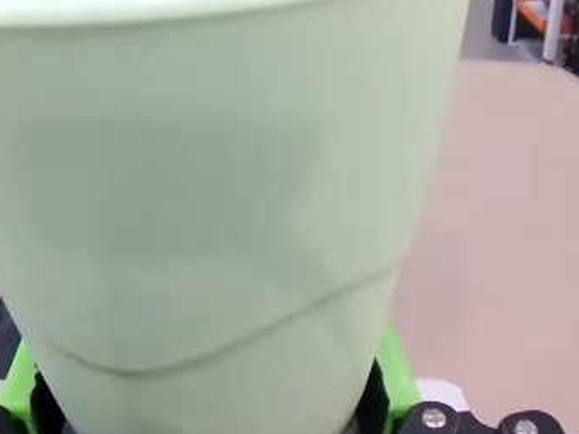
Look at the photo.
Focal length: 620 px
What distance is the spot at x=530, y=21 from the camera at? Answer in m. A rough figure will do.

2.74 m

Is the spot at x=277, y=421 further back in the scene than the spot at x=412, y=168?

yes

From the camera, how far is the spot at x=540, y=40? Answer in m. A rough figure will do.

2.96 m

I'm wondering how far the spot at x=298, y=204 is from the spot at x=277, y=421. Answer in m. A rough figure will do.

0.05 m

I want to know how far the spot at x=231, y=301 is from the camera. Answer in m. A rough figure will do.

0.07 m

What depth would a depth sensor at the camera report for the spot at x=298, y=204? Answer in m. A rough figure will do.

0.07 m

